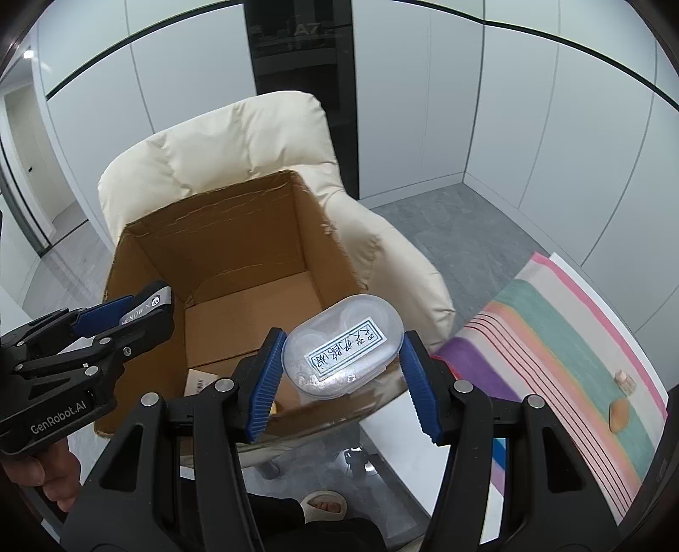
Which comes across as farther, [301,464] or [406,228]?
[406,228]

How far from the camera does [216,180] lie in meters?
0.472

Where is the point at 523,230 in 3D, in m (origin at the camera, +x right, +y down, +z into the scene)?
(0.989, -0.200, 1.149)

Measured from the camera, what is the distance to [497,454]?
0.745 ft

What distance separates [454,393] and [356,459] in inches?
28.43

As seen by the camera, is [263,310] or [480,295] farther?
[480,295]

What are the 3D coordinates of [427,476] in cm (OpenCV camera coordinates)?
(10.6, 25.2, 22.8)

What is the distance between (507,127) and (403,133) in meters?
0.569

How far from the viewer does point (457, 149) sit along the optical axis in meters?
1.260

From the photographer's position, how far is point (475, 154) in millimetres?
1266

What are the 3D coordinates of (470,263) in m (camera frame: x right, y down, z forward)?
(0.565, -0.021, 1.035)

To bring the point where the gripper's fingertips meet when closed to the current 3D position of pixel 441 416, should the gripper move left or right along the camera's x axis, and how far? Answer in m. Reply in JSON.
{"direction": "right", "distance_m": 0.028}

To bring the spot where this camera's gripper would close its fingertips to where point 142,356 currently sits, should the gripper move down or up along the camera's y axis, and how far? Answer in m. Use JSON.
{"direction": "down", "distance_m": 0.076}

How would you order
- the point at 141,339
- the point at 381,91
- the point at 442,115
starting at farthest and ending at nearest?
the point at 442,115
the point at 381,91
the point at 141,339

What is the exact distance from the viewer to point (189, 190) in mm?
457

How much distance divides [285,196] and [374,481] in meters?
0.739

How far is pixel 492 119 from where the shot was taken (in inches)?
40.96

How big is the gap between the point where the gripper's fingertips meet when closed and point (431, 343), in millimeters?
277

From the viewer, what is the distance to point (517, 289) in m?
0.397

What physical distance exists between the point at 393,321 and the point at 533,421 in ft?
0.242

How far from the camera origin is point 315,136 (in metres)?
0.474

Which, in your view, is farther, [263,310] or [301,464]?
[301,464]

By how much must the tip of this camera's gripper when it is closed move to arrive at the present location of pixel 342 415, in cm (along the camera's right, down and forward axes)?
(0.2, 12.0, 11.7)

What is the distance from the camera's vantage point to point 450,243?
1.120 metres

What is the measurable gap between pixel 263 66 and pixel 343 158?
517mm

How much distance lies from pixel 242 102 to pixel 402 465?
67.6 cm

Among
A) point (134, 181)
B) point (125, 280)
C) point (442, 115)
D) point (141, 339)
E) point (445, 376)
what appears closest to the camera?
point (445, 376)
